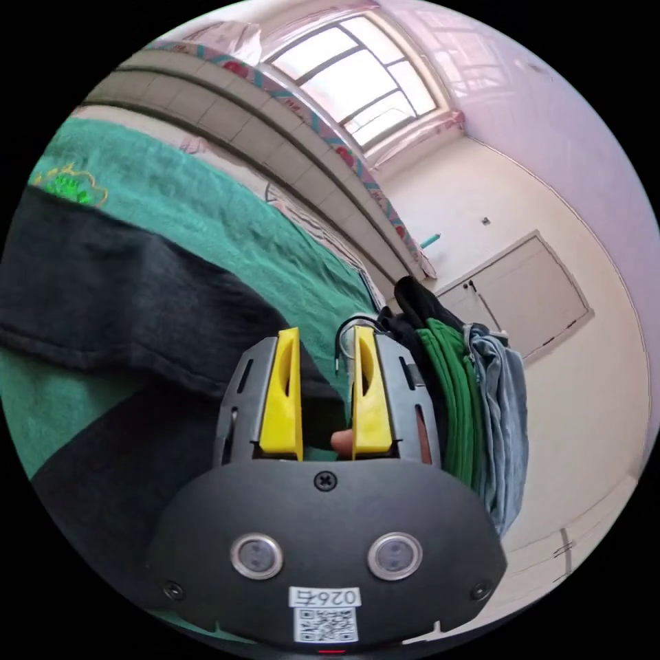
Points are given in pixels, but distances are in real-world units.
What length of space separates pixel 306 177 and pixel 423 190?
2.194 metres

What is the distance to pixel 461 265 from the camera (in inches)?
66.43

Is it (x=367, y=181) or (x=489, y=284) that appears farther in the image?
(x=489, y=284)

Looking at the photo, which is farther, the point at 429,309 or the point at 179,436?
the point at 429,309

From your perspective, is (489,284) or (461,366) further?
(489,284)

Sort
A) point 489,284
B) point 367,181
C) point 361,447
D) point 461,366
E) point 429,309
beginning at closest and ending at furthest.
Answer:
point 361,447, point 461,366, point 429,309, point 367,181, point 489,284

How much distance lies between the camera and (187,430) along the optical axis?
0.365 ft

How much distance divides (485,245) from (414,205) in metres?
1.130

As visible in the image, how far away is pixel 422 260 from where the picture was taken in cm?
169.4

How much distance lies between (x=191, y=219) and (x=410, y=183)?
3226 millimetres

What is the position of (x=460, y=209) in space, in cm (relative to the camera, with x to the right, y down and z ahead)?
(153.7, -153.0, 173.8)

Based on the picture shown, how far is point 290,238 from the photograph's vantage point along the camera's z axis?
370 millimetres

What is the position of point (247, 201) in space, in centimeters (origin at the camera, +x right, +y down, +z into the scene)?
(-16.6, -26.2, 30.2)

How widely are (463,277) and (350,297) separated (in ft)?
5.889

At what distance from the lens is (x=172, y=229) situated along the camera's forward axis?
6.53 inches

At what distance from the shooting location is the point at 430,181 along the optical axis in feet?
6.653

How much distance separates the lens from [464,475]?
0.412 feet

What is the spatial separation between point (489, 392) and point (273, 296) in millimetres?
295

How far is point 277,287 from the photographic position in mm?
283

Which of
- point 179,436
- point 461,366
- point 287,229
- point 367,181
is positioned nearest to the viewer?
point 179,436

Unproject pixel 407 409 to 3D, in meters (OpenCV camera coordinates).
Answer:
(0.030, 0.029, 0.071)

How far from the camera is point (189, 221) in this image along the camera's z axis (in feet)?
0.633

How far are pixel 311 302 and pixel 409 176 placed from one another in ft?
10.895
